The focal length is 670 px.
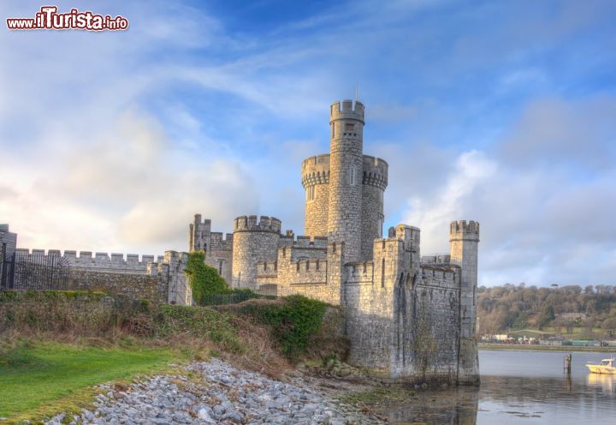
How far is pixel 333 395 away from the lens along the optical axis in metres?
26.4

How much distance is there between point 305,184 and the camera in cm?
4606

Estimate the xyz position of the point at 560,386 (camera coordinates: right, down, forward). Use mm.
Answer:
(17112, 11726, 45062)

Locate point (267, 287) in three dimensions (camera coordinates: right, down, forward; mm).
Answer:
(-2514, 4631, 41188)

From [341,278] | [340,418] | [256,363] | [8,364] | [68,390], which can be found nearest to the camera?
[68,390]

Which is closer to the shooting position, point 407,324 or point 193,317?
point 193,317

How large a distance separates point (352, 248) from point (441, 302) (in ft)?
21.5

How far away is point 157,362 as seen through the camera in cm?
1984

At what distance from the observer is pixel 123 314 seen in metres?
24.6

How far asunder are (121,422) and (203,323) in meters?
14.6

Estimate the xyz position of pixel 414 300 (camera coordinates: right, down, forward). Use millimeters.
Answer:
(5630, 4635, 35188)

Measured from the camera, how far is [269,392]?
20.0 meters

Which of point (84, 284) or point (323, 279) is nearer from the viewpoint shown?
point (84, 284)

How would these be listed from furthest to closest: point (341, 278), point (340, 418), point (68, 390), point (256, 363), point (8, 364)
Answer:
point (341, 278) → point (256, 363) → point (340, 418) → point (8, 364) → point (68, 390)

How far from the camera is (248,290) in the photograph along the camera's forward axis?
37500 mm

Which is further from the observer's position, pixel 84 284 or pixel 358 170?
pixel 358 170

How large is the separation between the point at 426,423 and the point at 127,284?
1388cm

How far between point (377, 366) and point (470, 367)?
695cm

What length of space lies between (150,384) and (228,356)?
8.15 metres

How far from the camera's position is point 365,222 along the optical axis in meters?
44.0

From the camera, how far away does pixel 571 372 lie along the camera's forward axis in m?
63.6

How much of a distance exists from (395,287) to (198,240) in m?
16.7

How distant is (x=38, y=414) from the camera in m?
11.3
